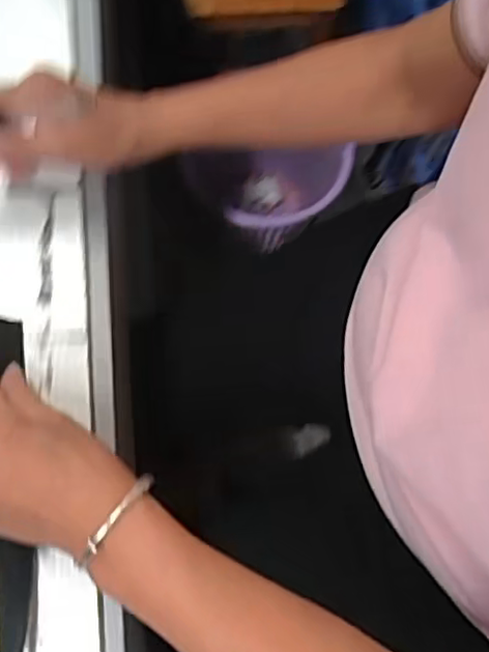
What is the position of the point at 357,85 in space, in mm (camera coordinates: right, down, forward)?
(81, -172, 452)

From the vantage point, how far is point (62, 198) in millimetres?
476

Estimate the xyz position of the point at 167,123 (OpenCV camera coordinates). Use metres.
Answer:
(-0.053, -0.140, 0.439)

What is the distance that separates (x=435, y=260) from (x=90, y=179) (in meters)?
0.259

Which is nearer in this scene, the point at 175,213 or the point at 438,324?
the point at 438,324

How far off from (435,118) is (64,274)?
0.942 feet

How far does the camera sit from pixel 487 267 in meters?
0.324

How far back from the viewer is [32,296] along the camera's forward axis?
1.499ft

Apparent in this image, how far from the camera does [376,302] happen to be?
0.440 meters

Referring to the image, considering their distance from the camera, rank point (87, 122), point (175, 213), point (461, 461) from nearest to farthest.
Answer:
point (461, 461) → point (87, 122) → point (175, 213)

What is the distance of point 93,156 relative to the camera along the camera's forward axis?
1.421ft

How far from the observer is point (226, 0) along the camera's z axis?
2.943 ft

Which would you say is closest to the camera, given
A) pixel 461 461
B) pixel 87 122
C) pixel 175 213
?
pixel 461 461

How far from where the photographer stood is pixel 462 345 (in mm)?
338

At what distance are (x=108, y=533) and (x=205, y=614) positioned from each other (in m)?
0.064

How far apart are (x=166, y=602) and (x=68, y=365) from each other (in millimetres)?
169

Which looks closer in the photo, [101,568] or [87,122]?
[101,568]

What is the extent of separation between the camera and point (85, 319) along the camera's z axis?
45.4 cm

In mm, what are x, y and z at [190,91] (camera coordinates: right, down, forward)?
(-38, -164, 442)

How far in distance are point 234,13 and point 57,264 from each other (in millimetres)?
606

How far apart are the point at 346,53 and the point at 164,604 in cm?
36.7

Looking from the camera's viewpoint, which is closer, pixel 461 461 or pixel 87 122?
pixel 461 461

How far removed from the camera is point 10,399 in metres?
0.384
